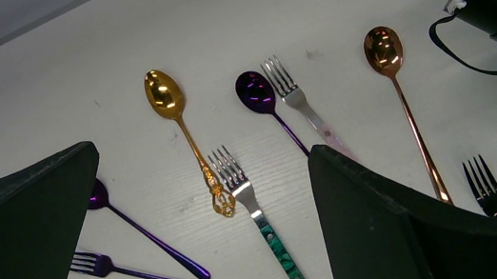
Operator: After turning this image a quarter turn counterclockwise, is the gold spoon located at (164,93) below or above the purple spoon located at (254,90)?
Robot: below
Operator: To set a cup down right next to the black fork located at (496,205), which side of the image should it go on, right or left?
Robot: right
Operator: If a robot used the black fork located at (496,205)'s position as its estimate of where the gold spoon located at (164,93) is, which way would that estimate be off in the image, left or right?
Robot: right
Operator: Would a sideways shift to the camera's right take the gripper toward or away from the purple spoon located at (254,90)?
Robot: toward
